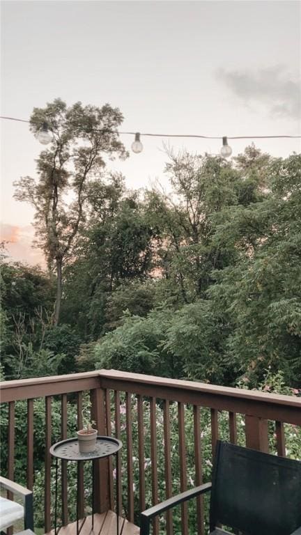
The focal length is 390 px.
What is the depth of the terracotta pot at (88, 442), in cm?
176.0
